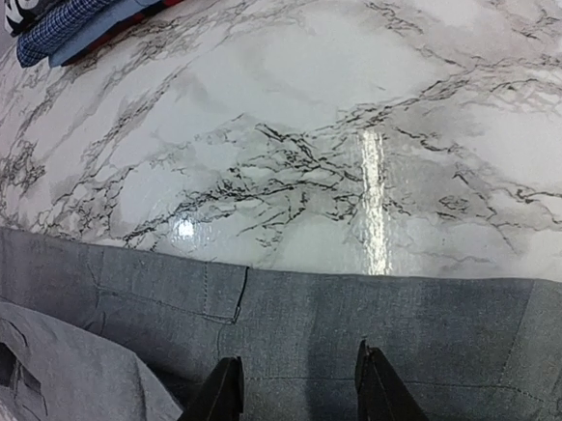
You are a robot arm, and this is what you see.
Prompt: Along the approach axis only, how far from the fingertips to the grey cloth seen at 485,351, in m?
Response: 0.015 m

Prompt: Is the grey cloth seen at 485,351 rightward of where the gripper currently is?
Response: Yep

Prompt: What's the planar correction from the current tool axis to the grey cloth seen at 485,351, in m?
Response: Right: 0.085 m, down: 0.021 m

